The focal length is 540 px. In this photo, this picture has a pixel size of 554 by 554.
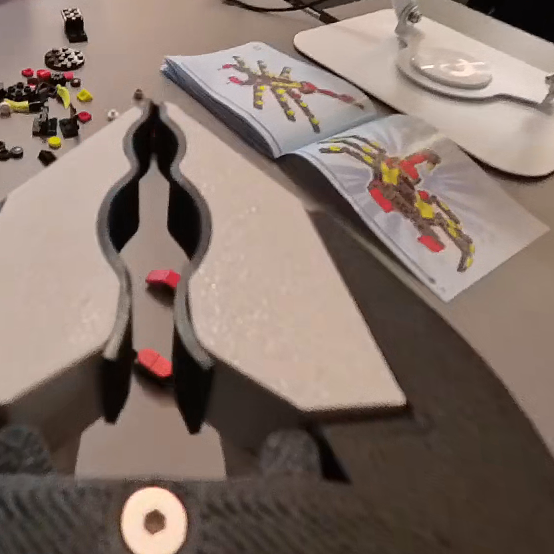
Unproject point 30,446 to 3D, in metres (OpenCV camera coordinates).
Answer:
(-0.027, 0.018, 0.060)

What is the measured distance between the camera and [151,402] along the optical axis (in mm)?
231

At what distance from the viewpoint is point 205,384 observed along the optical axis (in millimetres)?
77

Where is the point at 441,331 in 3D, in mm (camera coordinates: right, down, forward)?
(21, 6, 83)

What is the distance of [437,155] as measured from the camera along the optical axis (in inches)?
14.23

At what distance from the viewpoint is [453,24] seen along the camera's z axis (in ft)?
1.786

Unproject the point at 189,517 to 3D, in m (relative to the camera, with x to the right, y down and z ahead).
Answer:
(-0.009, 0.022, 0.057)

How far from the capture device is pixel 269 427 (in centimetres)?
7.5

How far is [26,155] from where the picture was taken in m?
0.302

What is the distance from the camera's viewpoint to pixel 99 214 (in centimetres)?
8.9

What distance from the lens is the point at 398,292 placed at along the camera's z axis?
88 millimetres

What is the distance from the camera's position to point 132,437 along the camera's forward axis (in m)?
0.221
